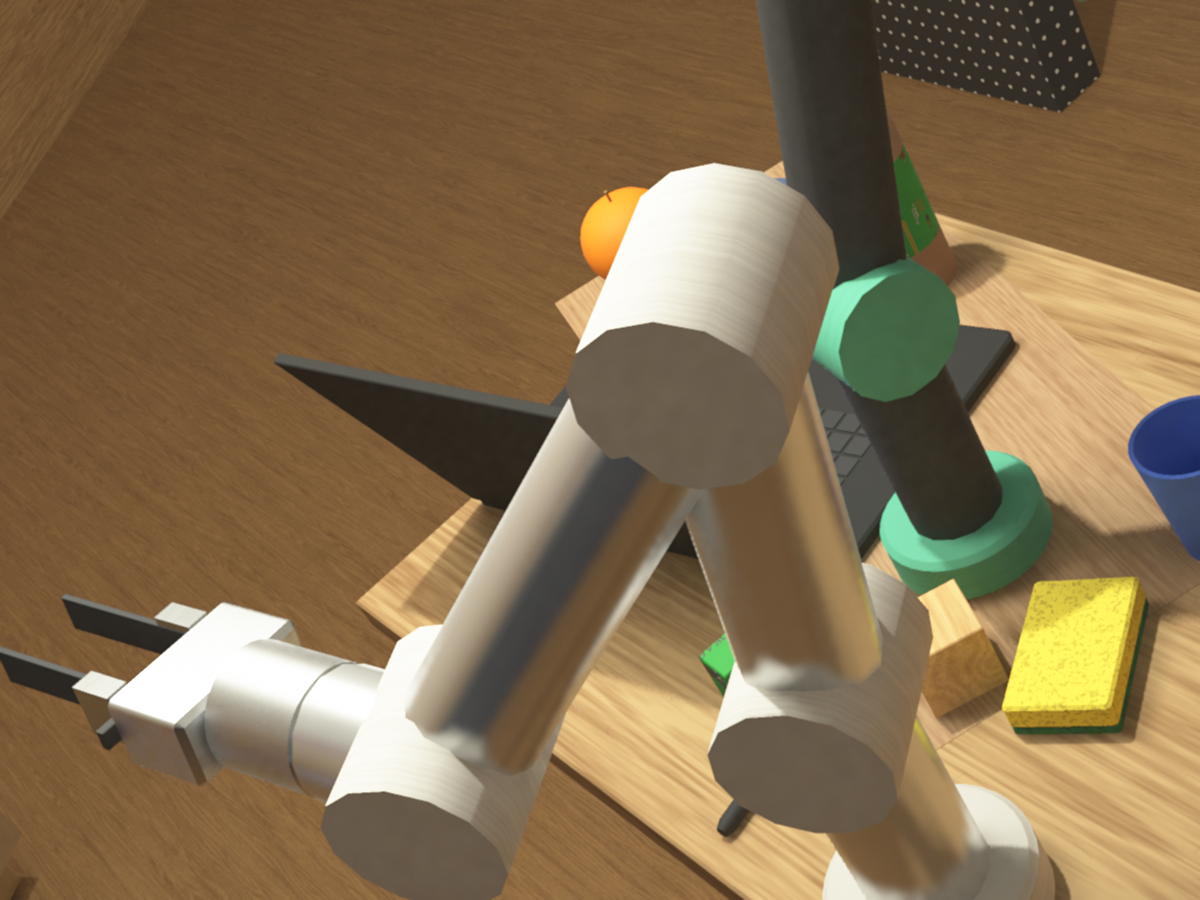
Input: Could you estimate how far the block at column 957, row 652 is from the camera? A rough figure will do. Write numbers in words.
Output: one thousand one hundred ninety-three millimetres
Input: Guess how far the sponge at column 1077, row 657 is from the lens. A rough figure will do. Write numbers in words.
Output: one thousand one hundred seventy-one millimetres
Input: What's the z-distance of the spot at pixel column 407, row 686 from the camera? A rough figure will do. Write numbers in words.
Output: nine hundred seventy-seven millimetres
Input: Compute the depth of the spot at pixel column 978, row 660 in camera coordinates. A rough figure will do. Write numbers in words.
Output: one thousand two hundred millimetres
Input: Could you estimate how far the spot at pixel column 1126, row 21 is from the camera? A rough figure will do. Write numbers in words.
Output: three thousand two hundred sixty-nine millimetres
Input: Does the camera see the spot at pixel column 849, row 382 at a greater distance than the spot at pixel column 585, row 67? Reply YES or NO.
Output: NO
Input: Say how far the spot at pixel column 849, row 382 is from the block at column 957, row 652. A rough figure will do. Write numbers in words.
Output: one hundred seventy-one millimetres
